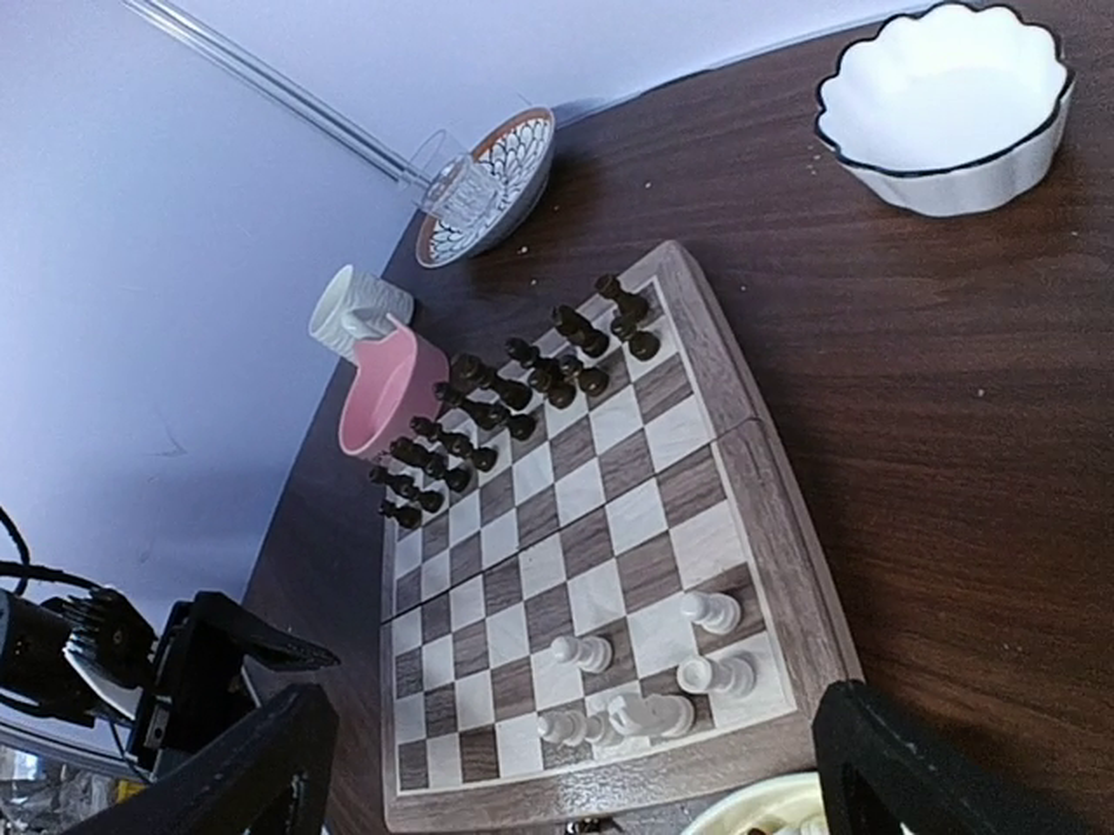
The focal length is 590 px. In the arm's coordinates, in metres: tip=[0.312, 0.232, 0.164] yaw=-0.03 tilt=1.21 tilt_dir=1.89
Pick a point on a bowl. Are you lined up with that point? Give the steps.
Bowl: pixel (404, 399)
Going straight down, the gripper lands at: (851, 738)
Error right in the image: about -0.273 m
Error up in the image: about 0.286 m
Image right, in the arm's axes = (cos(yaw), sin(yaw)) = (cos(-0.03), sin(-0.03)) = (1.000, -0.030)
Image up, in the arm's axes = (-sin(yaw), cos(yaw)) = (0.030, 1.000)
Move = error right * image right + error up * image up = -0.273 * (1.000, -0.030) + 0.286 * (0.030, 1.000) = (-0.264, 0.294) m
Goal = tip + move = (0.312, 0.232) + (-0.264, 0.294) = (0.048, 0.526) m
Length of the move = sqrt((-0.264)^2 + 0.294^2) = 0.395 m
Lined up (within 0.02 m)? 0.395 >= 0.02, so no
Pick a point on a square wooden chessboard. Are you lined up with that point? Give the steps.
Square wooden chessboard: pixel (651, 491)
Going straight down, the gripper lands at: (851, 738)
Error right in the image: about -0.061 m
Error up in the image: about 0.123 m
Image right, in the arm's axes = (cos(yaw), sin(yaw)) = (cos(-0.03), sin(-0.03)) = (1.000, -0.030)
Image up, in the arm's axes = (-sin(yaw), cos(yaw)) = (0.030, 1.000)
Move = error right * image right + error up * image up = -0.061 * (1.000, -0.030) + 0.123 * (0.030, 1.000) = (-0.057, 0.125) m
Goal = tip + move = (0.312, 0.232) + (-0.057, 0.125) = (0.255, 0.357) m
Length of the move = sqrt((-0.057)^2 + 0.125^2) = 0.137 m
Lined up (within 0.02 m)? 0.137 >= 0.02, so no
